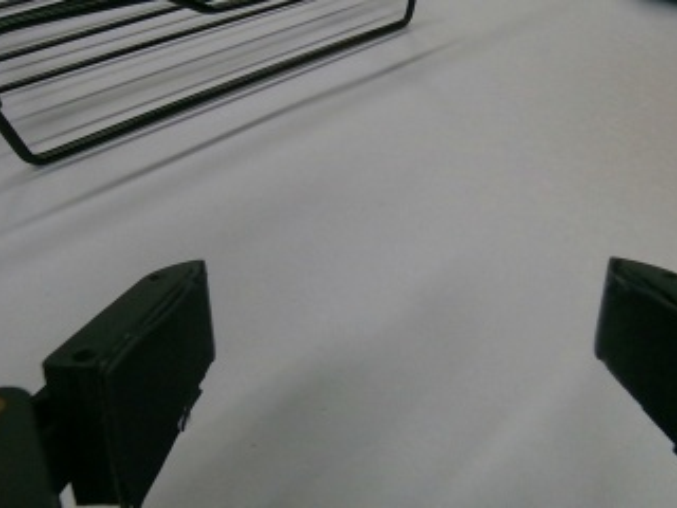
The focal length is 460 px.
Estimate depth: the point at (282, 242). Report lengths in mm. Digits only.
166
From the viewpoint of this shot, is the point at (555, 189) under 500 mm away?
Yes.
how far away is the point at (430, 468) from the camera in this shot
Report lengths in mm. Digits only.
124
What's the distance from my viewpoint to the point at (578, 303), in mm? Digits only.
155
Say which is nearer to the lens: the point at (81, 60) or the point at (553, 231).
point at (553, 231)
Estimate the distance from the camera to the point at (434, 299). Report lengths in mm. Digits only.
155
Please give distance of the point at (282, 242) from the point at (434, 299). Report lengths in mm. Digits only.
57
